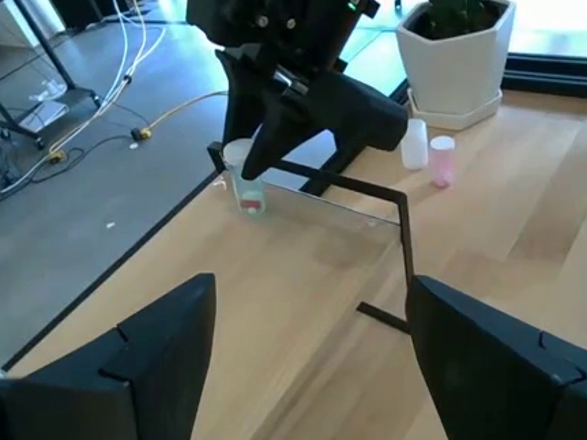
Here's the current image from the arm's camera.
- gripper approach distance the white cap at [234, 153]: 24 centimetres.
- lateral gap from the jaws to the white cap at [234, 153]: Left 4 centimetres.
